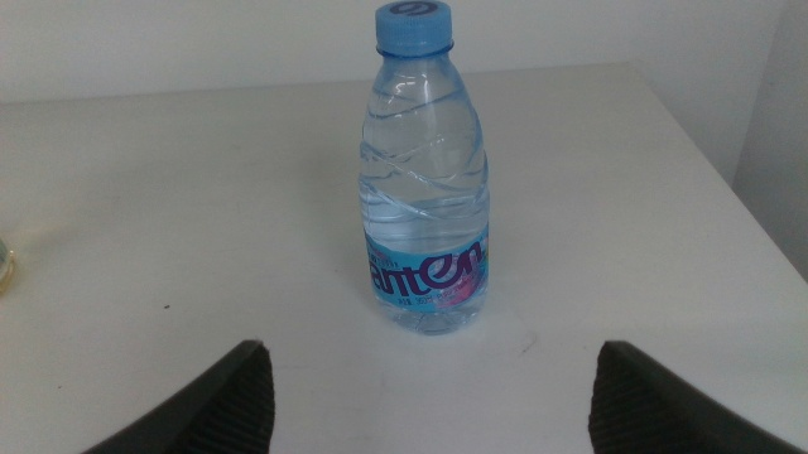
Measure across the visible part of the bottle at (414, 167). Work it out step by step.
True span ≈ 6.0 cm
Opposite edges: (361, 171), (486, 163)
Span in pixels = √((486 - 361)² + (171 - 163)²) = 125 px
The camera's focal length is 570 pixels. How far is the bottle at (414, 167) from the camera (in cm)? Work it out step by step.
Depth = focal length × true span / span in pixels = 570 × 6.0 / 125 = 27.4 cm
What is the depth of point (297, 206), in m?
0.436
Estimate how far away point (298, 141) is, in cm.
52.3
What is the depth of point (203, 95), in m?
0.626
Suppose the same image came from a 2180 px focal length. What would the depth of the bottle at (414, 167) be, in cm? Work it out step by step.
Depth = focal length × true span / span in pixels = 2180 × 6.0 / 125 = 104.6 cm
